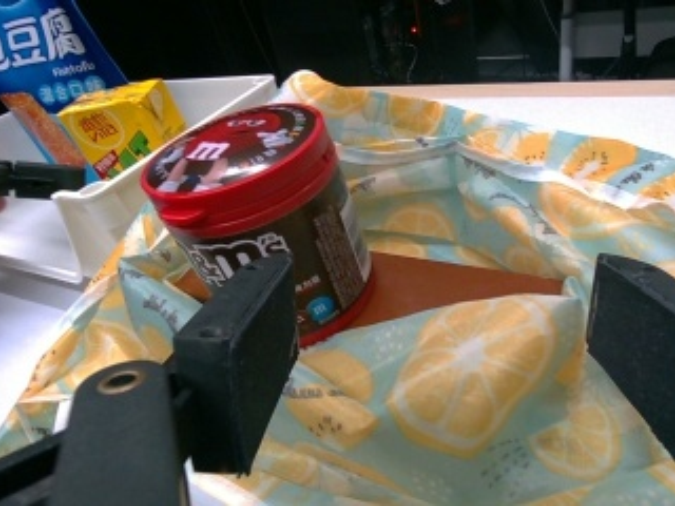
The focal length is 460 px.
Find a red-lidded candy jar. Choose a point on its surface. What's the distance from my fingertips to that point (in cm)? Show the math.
Where the fingertips would meet: at (438, 279), depth ≈ 11.2 cm
Red-lidded candy jar: at (262, 201), depth ≈ 13.9 cm
Ahead = object depth - fingertip depth = 13.9 - 11.2 = 2.7 cm
Right of the fingertips ≈ -5.1 cm
Down from the fingertips ≈ -2.2 cm
Distance = sqrt(ahead^2 + right^2 + down^2) = sqrt(2.7^2 + (-5.1)^2 + (-2.2)^2) = 6.2 cm
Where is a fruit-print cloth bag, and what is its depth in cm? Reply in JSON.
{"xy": [484, 388], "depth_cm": 12.0}
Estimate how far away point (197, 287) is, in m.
0.23
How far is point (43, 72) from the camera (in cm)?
39.1
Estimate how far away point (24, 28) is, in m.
0.38
